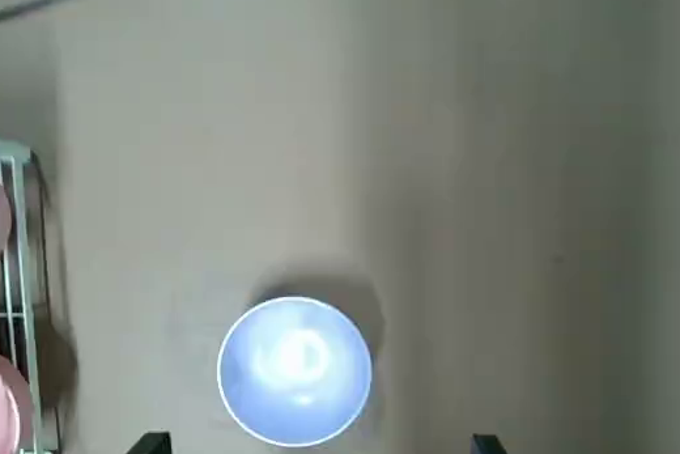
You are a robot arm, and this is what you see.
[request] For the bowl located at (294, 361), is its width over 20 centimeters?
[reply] Nope.
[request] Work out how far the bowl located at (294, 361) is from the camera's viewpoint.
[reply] 49.8 centimeters or so.
